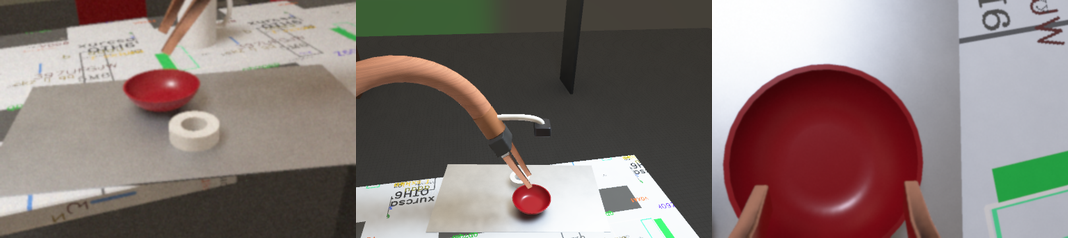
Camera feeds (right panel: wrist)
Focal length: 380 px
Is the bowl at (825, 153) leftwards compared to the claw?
yes
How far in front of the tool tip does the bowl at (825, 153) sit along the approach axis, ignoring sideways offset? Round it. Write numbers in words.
eight centimetres
